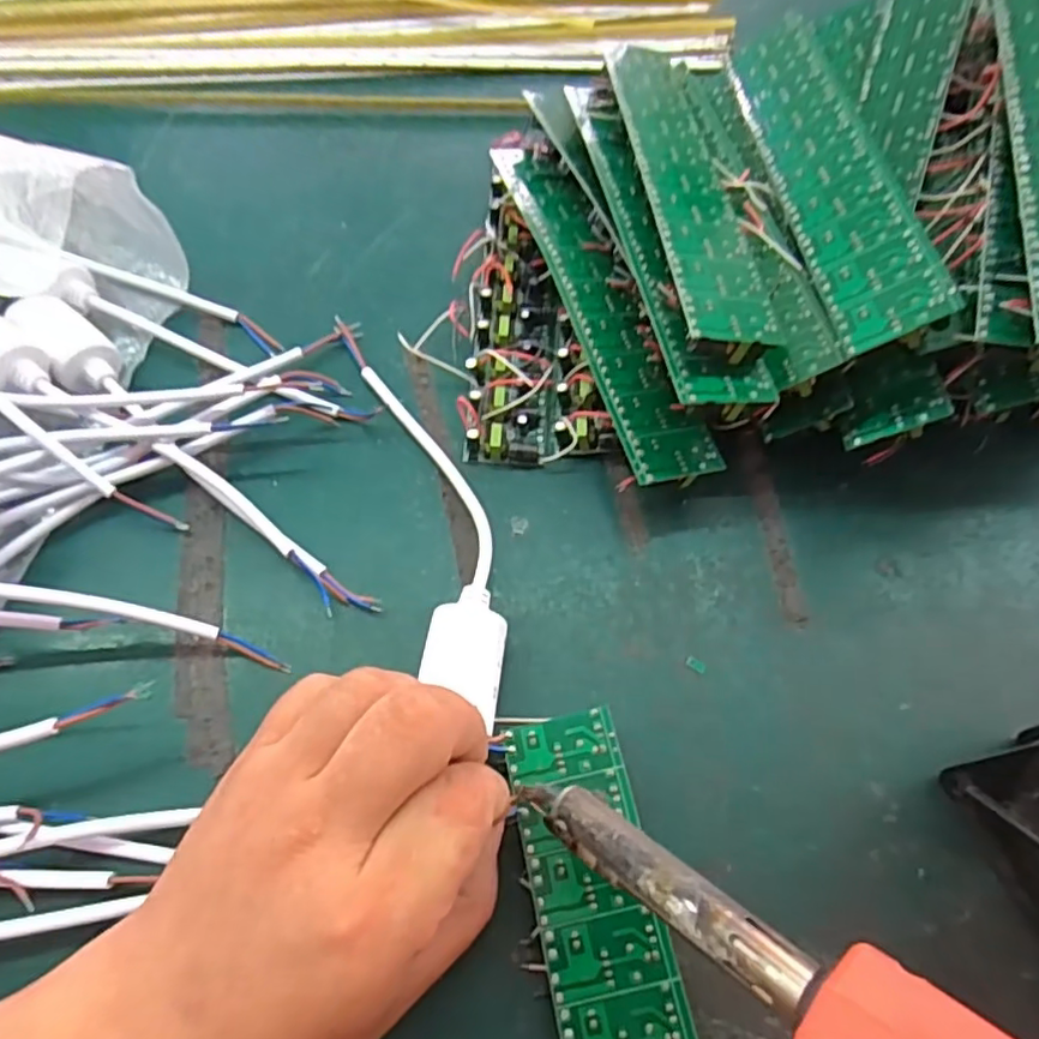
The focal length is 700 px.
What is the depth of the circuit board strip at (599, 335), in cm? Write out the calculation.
Opposite edges: (517, 148), (684, 478)
Real size ~ 16.7 cm
Size in the image = sqrt((684 - 517)**2 + (478 - 148)**2) = 370 px
Depth = focal length * real size / size in the image = 700 * 16.7 / 370 = 31.6 cm
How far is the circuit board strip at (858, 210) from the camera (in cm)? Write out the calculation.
Opposite edges: (772, 27), (908, 335)
Real size ~ 14.0 cm
Size in the image = sqrt((908 - 772)**2 + (335 - 27)**2) = 337 px
Depth = focal length * real size / size in the image = 700 * 14.0 / 337 = 29.1 cm
